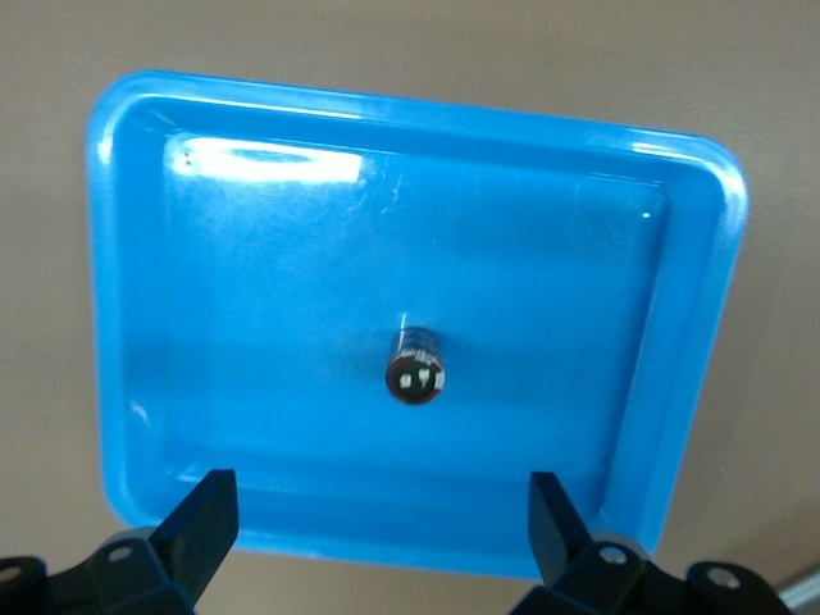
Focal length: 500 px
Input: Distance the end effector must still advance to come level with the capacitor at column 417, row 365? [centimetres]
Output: approximately 8.8 centimetres
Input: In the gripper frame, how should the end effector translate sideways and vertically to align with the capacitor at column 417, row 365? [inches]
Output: right: 0.5 inches, up: 1.1 inches
